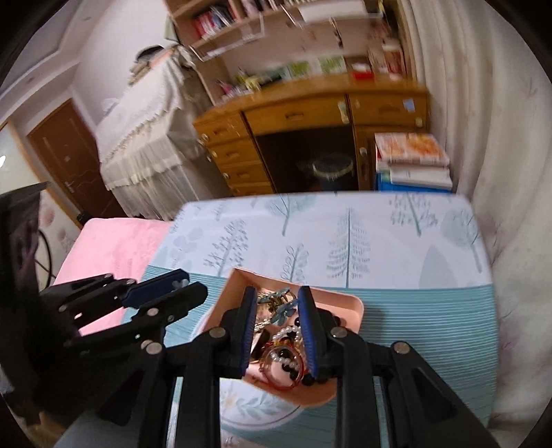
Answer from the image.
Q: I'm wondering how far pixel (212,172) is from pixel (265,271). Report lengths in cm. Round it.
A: 119 cm.
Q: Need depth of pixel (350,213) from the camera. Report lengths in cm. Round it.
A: 34 cm.
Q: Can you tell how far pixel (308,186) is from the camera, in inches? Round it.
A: 50 in.
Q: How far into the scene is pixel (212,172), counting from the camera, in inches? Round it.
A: 52 in.
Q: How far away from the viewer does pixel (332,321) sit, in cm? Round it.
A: 9 cm.
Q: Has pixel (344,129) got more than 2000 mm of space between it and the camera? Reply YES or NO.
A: NO.
